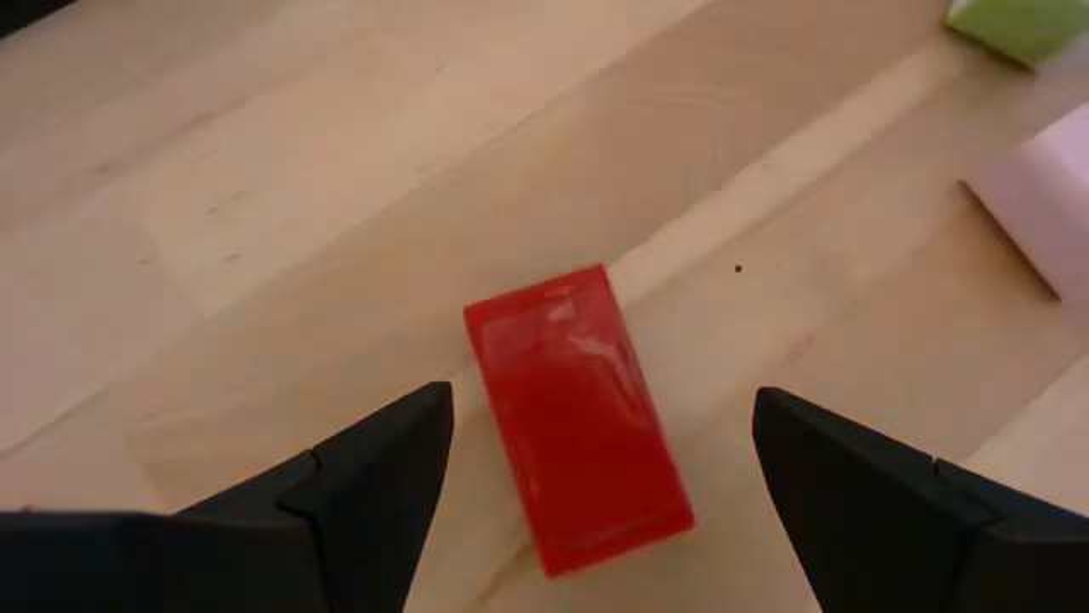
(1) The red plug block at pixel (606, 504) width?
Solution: My estimate is 1.3 in.
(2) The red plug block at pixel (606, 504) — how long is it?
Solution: It measures roughly 2.3 in.
